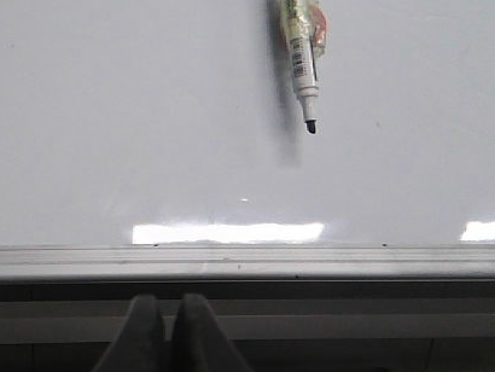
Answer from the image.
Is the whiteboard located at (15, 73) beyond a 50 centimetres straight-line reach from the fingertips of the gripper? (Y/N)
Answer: N
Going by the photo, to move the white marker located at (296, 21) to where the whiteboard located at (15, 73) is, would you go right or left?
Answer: Left
